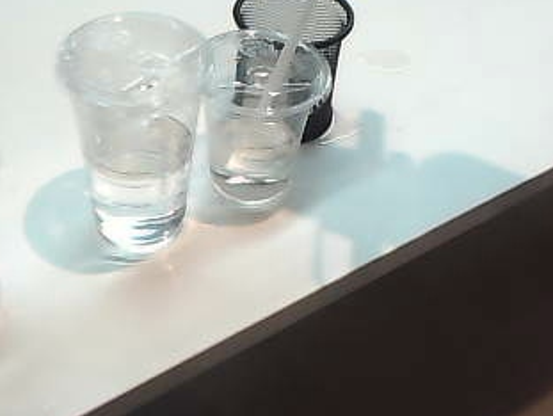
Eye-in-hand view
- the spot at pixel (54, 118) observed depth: 65 centimetres
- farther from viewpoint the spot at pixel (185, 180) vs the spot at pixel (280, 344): the spot at pixel (280, 344)
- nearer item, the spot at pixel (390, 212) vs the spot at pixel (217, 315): the spot at pixel (217, 315)
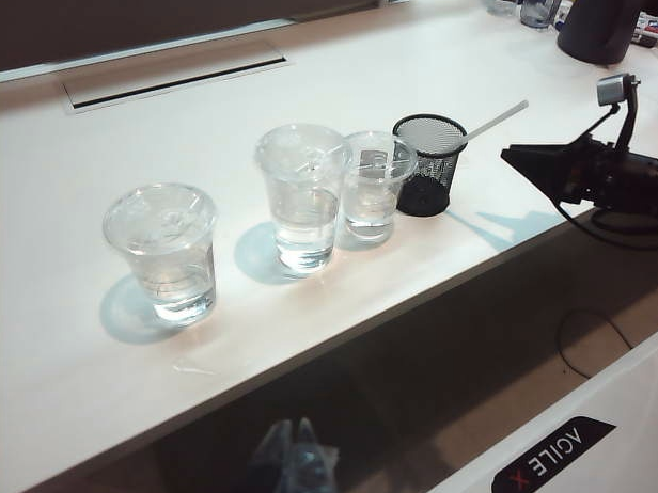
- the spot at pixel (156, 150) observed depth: 72 centimetres
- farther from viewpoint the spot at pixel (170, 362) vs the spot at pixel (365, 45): the spot at pixel (365, 45)
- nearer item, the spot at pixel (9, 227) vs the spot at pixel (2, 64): the spot at pixel (9, 227)
